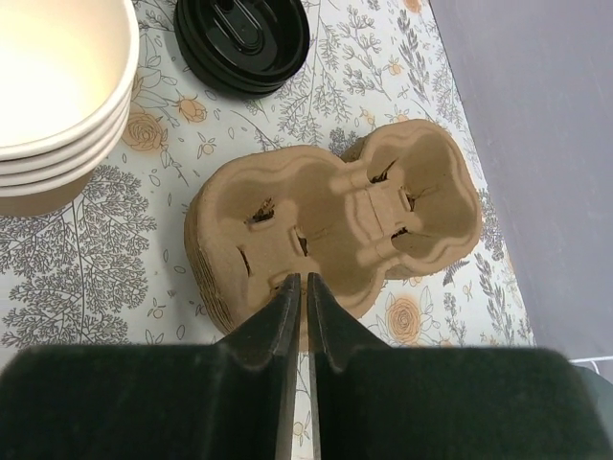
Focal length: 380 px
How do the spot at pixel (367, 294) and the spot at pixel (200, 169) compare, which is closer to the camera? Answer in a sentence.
From the camera's viewpoint, the closer of the spot at pixel (367, 294) and the spot at pixel (200, 169) is the spot at pixel (367, 294).
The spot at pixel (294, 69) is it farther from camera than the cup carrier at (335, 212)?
Yes.
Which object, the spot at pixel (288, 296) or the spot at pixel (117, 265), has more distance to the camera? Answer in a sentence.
For the spot at pixel (288, 296) versus the spot at pixel (117, 265), the deeper object is the spot at pixel (117, 265).
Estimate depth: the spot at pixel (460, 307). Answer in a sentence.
The camera is separated from the spot at pixel (460, 307) by 36.4 centimetres.
